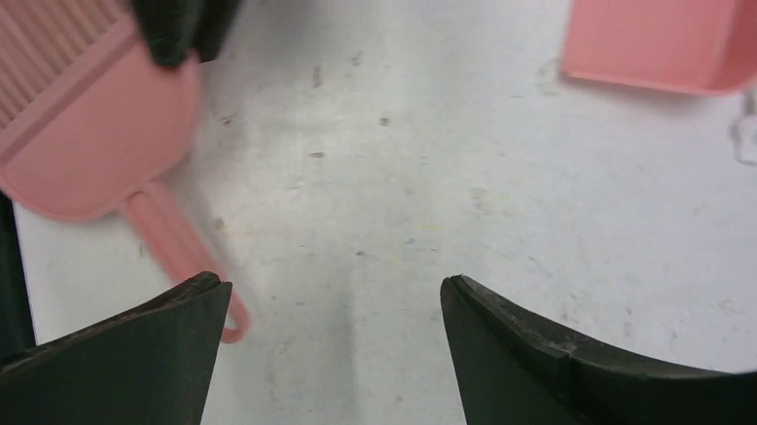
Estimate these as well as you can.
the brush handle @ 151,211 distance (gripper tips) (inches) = 4
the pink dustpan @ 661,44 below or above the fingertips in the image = above
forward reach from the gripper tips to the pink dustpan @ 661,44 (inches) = 7
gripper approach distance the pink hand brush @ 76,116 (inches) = 3
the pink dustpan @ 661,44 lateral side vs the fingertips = right
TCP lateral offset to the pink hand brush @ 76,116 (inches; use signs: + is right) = -4
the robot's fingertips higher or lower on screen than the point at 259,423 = higher
